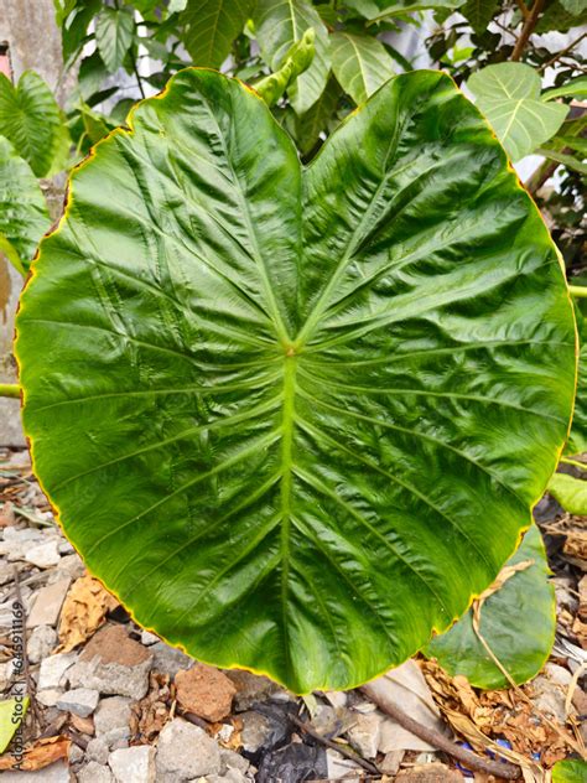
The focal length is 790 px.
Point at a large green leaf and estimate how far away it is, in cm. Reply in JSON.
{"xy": [299, 372], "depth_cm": 62.2}
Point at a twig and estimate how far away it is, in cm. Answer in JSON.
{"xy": [442, 740], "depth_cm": 71.8}
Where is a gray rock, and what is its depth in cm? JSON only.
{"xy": [186, 752], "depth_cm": 67.7}
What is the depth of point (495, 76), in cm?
82.6
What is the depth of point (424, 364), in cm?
60.2
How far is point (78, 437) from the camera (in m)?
0.59
